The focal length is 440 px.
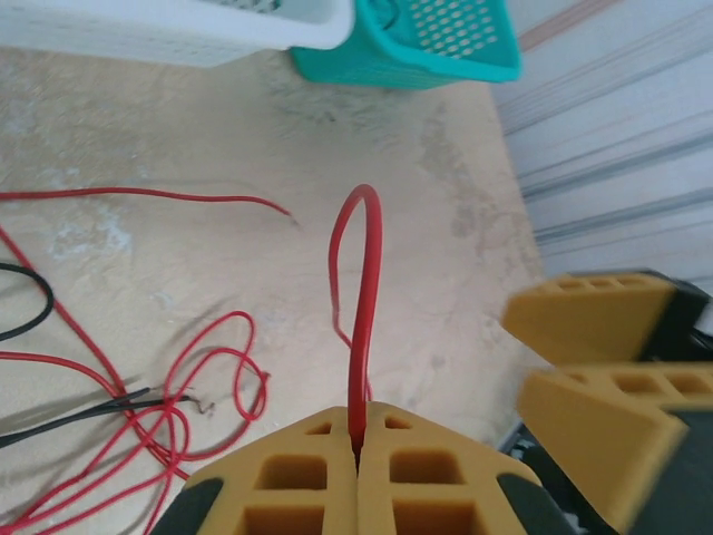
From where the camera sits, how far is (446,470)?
0.071m

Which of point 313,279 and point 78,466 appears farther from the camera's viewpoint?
point 313,279

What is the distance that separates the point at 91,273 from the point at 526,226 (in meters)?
0.580

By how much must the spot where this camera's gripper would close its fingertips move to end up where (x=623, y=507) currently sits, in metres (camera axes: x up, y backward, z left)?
(-0.027, -0.014, -0.067)

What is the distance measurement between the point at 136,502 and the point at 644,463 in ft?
0.776

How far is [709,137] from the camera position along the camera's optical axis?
1.813 ft

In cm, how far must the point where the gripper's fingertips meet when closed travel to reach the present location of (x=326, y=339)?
24.8

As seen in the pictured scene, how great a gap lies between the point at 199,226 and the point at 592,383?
0.790 feet

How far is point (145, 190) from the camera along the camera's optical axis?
0.262 m

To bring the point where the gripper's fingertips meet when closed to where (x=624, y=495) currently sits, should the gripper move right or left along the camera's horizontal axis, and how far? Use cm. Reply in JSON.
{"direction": "right", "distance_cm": 6.7}

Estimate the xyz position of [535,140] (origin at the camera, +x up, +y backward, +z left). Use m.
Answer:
(0.197, -0.690, -0.293)

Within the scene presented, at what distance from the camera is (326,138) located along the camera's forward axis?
382 mm

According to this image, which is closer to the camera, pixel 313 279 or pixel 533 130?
pixel 313 279

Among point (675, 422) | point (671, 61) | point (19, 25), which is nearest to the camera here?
point (675, 422)

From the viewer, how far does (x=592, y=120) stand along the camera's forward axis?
2.072 ft

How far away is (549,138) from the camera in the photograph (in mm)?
675

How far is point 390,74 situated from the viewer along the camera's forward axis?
1.204 feet

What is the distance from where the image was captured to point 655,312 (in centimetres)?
17.0

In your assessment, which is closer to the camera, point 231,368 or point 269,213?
point 231,368

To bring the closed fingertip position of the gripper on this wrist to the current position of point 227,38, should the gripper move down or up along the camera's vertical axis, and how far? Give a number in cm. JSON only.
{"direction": "up", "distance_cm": 14.0}

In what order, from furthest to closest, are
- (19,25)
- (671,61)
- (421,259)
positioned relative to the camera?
1. (671,61)
2. (421,259)
3. (19,25)

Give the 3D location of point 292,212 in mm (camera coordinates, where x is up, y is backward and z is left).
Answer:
(41, -340, 47)

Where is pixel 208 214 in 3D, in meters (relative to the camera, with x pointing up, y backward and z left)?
(0.033, -0.289, 0.095)

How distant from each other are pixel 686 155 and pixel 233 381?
2.094 feet

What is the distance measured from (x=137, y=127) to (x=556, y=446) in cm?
27.5

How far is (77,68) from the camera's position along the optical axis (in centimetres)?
24.8

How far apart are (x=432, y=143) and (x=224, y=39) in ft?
1.123
